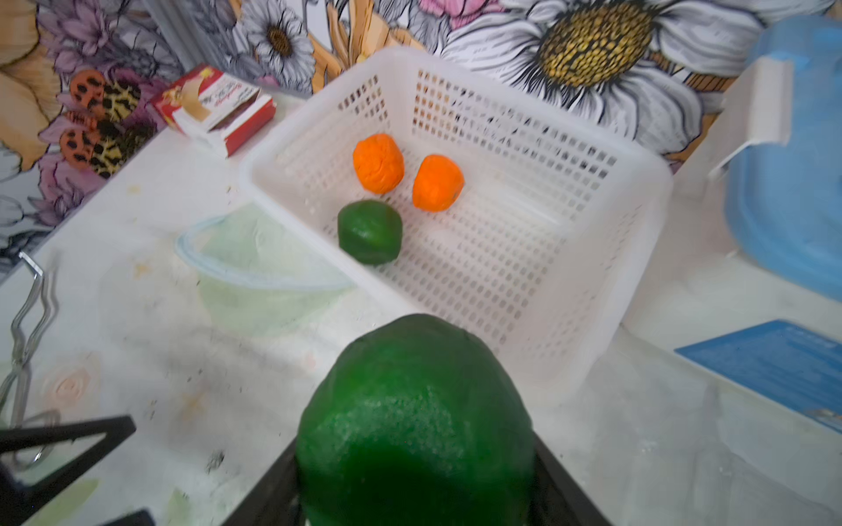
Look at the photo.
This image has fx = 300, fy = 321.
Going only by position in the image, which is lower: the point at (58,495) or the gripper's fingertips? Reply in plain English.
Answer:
The point at (58,495) is lower in the image.
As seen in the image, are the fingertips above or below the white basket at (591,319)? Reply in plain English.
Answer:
The fingertips appear below the white basket at (591,319) in the image.
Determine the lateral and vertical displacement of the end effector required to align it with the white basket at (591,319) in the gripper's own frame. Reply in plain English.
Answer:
Move 128 millimetres to the right and 36 millimetres down.
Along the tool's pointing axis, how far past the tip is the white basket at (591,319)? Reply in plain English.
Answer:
Estimated 117 millimetres.
